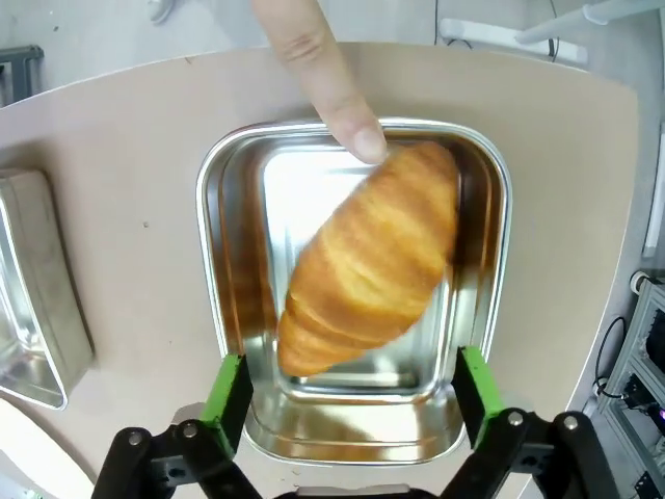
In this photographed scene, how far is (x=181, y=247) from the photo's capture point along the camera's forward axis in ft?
0.705

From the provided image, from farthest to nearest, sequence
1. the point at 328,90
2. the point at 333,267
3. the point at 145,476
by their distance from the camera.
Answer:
1. the point at 333,267
2. the point at 328,90
3. the point at 145,476

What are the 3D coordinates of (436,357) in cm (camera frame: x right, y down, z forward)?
(6.5, 6.2, 22.2)

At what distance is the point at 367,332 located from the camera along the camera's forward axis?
0.493ft

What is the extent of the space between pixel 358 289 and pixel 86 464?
17.03 inches

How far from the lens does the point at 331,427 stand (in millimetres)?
219

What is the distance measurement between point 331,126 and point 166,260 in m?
0.149

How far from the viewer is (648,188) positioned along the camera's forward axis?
96.1 cm

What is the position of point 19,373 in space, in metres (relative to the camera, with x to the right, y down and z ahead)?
(-0.278, 0.103, 0.236)

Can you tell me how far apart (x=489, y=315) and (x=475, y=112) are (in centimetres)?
10.1

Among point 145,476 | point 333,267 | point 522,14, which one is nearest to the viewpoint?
point 145,476

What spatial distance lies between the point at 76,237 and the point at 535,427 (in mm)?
278

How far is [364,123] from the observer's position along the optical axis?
12.1 cm

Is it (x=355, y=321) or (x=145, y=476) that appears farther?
(x=355, y=321)

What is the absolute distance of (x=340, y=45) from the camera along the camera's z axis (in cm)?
16.6

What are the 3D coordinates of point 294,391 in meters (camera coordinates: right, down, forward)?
(-0.026, 0.090, 0.240)

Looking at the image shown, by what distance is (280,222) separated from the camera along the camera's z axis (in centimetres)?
20.2

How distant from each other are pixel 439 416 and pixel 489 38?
1000mm

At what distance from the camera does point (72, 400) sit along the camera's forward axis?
0.941 feet

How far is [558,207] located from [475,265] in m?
0.071

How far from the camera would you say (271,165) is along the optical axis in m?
0.186

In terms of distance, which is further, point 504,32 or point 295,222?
point 504,32

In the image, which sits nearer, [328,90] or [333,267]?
[328,90]
